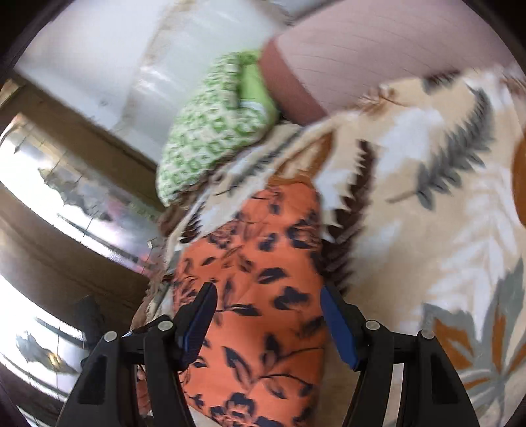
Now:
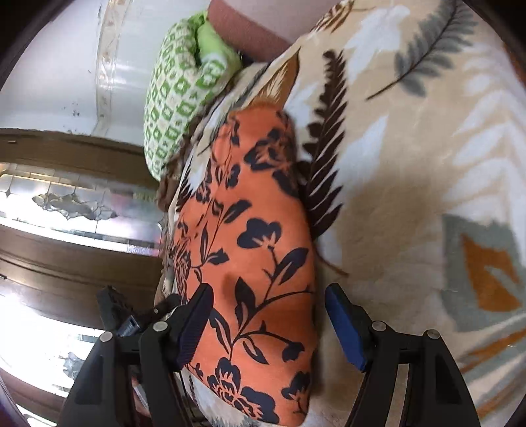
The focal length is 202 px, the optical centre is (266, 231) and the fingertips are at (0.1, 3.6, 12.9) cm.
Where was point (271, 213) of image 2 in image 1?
[305, 286]
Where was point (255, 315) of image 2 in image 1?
[281, 362]
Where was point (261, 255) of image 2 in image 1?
[291, 317]
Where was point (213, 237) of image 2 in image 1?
[243, 291]
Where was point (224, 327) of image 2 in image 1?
[246, 368]
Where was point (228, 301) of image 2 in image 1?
[255, 348]
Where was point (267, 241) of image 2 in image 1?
[298, 307]
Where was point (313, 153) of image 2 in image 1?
[335, 237]
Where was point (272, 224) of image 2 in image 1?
[304, 292]
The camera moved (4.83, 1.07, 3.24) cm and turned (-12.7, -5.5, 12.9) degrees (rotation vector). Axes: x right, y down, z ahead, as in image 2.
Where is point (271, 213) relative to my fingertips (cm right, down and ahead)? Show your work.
Match in image 1: (305, 286)
Lens distortion: small
Corrected for the turn = (305, 286) rotated by (12.7, 5.5, -12.9) degrees = (330, 229)
Disparity in x = 330 - 271 = 59 px
Pixels from centre = 330 - 266 = 64 px
Depth = (focal length * move right - pixels from centre * move ahead) / disparity = (202 * 4.83 - 64 * 3.24) / 59 = (975.66 - 207.36) / 59 = 768.3 / 59 = 13.0 cm
Right of the camera = (x - centre x) * depth / focal length = (271 - 266) * 13.0 / 202 = 0.3 cm
Down from the camera = (y - centre y) * depth / focal length = (213 - 231) * 13.0 / 202 = -1.2 cm
From the fingertips = (right, down, depth) - fingertips = (0.3, -1.2, 13.0) - (0.1, 3.6, 12.9) = (0.2, -4.8, 0.1) cm
If I closed now, would that point be between the fingertips? no
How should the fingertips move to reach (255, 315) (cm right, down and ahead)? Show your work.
Match in image 1: (281, 362)
Lens distortion: too large to triangulate
Depth: about 11.4 cm
Right of the camera: about -0.7 cm
Down from the camera: about 5.0 cm
From the fingertips = (right, down, depth) - fingertips = (-0.7, 5.0, 11.4) - (0.1, 3.6, 12.9) = (-0.8, 1.4, -1.5) cm
If I closed now, would that point be between the fingertips? yes
